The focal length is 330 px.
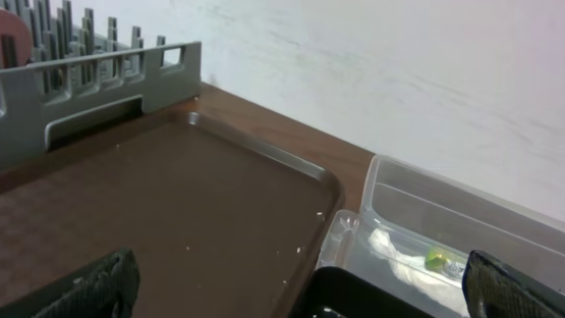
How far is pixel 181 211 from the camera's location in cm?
35.5

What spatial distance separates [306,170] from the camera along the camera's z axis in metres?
0.484

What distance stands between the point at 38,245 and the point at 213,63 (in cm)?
48.5

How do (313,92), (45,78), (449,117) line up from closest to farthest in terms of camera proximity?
(45,78), (449,117), (313,92)

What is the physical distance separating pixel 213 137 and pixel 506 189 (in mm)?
498

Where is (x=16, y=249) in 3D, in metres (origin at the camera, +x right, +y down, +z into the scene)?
(-0.213, 0.072, 0.273)

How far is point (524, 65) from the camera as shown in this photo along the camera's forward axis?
478mm

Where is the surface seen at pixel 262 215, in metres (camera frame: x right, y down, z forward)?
(-0.023, 0.065, 0.383)

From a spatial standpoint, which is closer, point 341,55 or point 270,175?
point 270,175

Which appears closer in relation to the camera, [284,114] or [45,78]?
[45,78]

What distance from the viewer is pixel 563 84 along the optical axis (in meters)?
0.467

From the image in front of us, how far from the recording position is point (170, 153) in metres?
0.441

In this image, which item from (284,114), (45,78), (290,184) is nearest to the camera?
(45,78)

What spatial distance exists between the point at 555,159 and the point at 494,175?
8.9 cm

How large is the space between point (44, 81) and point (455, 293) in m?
0.476

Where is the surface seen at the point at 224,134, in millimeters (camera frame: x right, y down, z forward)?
(-89, -38, 515)

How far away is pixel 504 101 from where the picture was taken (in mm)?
504

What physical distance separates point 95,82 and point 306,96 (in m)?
0.351

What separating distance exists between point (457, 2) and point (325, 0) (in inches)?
8.16

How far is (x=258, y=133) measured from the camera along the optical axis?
0.564 m

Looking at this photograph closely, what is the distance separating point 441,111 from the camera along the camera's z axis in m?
0.545

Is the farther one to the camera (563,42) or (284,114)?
(284,114)

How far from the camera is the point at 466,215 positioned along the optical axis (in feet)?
1.173
